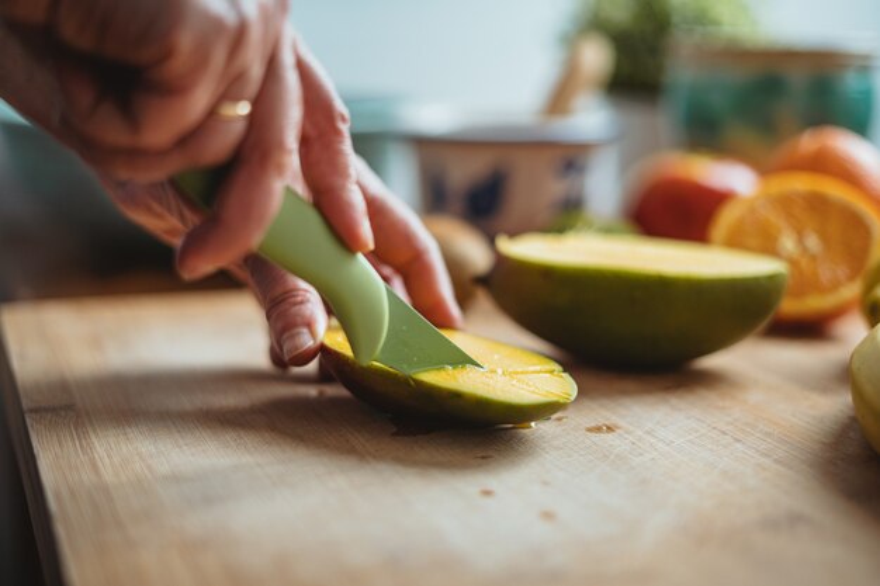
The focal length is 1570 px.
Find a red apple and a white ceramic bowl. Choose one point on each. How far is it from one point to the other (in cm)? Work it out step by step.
Red apple: at (686, 193), depth ~ 92.1 cm
White ceramic bowl: at (510, 170), depth ~ 93.5 cm
Offset in the image plane ~ 10.4 cm
Depth offset = 93.5 - 92.1 = 1.4 cm
Total distance = sqrt(offset in the image plane**2 + depth offset**2) = sqrt(10.4**2 + 1.4**2) = 10.5 cm
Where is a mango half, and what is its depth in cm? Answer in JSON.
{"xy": [634, 295], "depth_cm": 68.8}
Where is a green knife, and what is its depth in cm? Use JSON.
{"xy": [343, 283], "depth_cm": 59.7}
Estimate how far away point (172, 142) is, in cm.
54.1
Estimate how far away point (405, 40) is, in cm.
123.2
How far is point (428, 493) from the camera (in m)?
0.568
